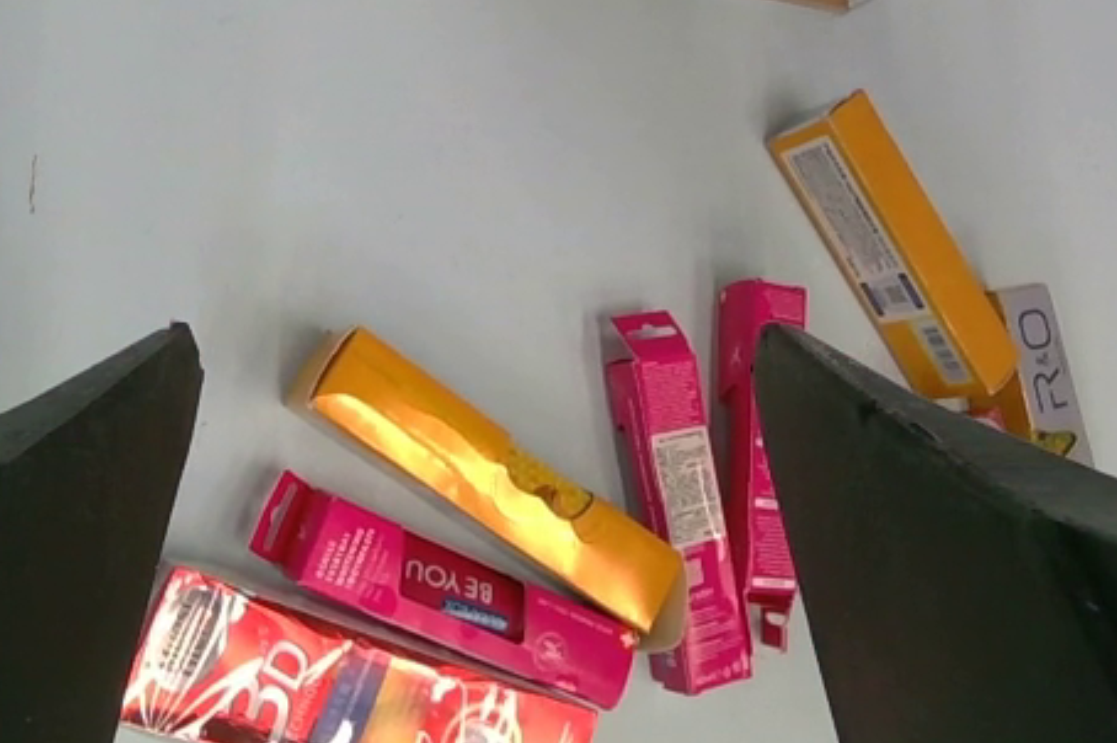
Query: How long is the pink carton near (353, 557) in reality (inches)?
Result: That's around 7.1 inches.
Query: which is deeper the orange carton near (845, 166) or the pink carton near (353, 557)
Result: The orange carton, by depth.
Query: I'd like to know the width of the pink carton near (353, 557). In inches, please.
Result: 1.5 inches wide.
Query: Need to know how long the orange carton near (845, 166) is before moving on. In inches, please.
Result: Maybe 7.3 inches.
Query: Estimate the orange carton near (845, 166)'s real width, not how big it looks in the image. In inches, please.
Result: 2.3 inches or so.
